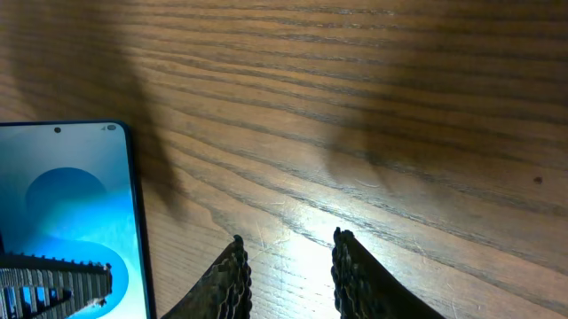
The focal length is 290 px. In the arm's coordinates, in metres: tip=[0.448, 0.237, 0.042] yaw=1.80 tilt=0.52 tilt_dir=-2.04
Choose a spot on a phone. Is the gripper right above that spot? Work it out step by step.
Phone: pixel (74, 227)
Where the gripper would land: (322, 220)
Error right in the image ≈ -0.149 m
Error up in the image ≈ -0.017 m
Image right, in the arm's axes = (cos(yaw), sin(yaw)) = (cos(1.80), sin(1.80)) = (-0.227, 0.974)
Image up, in the arm's axes = (-sin(yaw), cos(yaw)) = (-0.974, -0.227)
Move = error right × image right + error up × image up = -0.149 × (-0.227, 0.974) + (-0.017) × (-0.974, -0.227) = (0.050, -0.141) m
Target = tip + move = (0.448, 0.237) + (0.050, -0.141) = (0.498, 0.096) m
Length of the move = √(0.050² + (-0.141)²) = 0.150 m
Lined up (within 0.02 m)? 0.150 ≥ 0.02, so no
